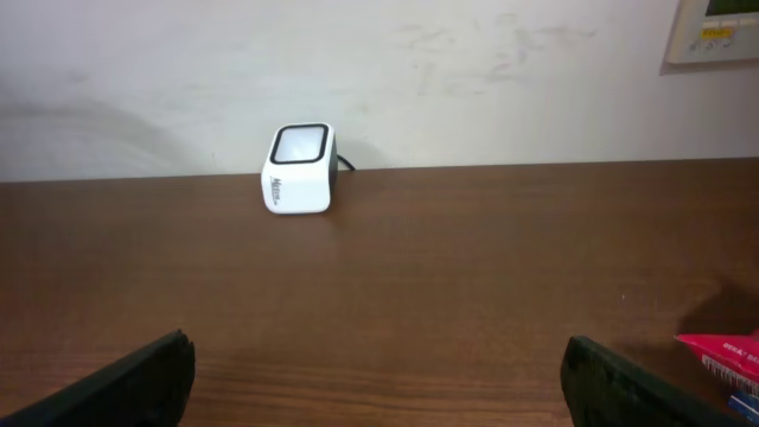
Looking down the gripper's axis, how far ahead of the tips is the red snack packet seen at (726, 351)?
The red snack packet seen at (726, 351): 4.0 inches.
Would lining up on the red snack packet seen at (726, 351) mean heading right? Answer yes or no.
yes
